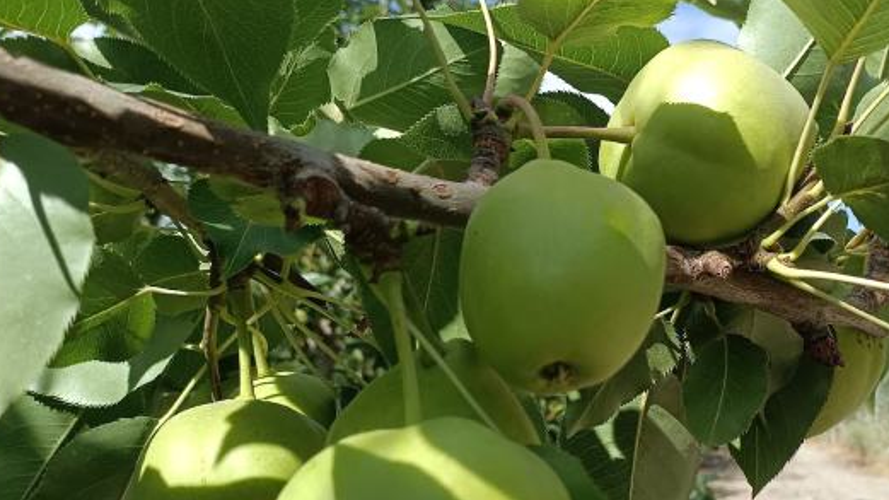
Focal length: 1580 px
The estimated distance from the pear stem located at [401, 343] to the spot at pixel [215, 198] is 0.093 meters.
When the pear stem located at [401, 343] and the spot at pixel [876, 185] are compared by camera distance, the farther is the spot at pixel [876, 185].
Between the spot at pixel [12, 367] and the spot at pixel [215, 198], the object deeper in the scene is the spot at pixel [215, 198].
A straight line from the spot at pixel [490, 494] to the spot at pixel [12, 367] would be 0.106 meters long.
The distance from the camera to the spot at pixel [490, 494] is 0.343 meters.
